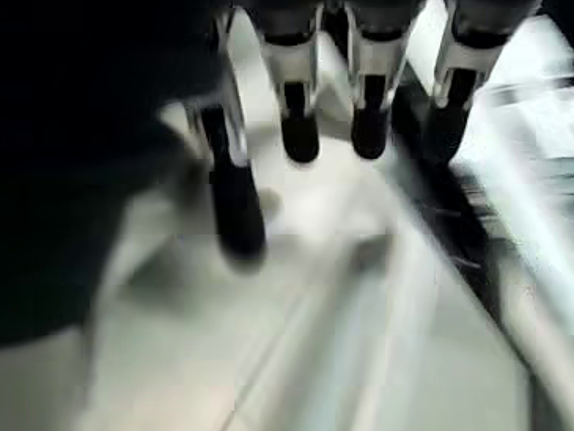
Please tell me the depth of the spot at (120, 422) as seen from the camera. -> Looks like 0.165 meters.
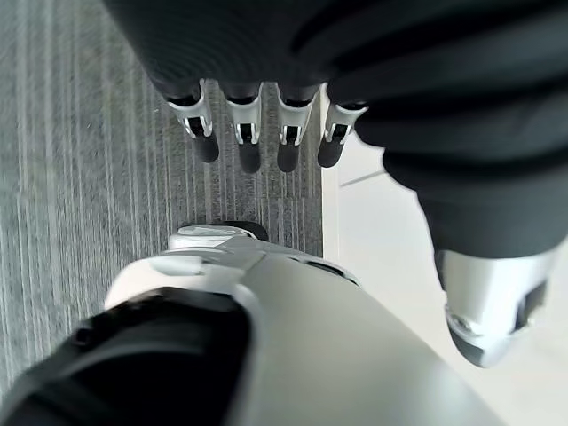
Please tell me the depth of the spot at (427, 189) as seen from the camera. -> Looks like 0.069 meters.
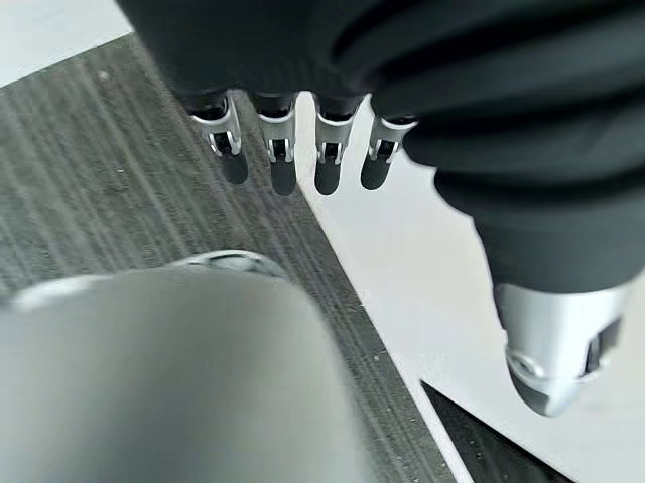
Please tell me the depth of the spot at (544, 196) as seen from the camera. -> Looks like 0.060 meters.
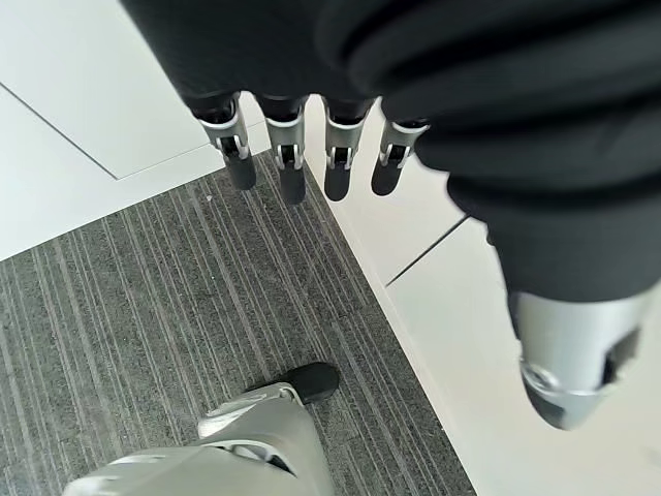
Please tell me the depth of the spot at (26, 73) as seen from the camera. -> Looks like 0.384 meters.
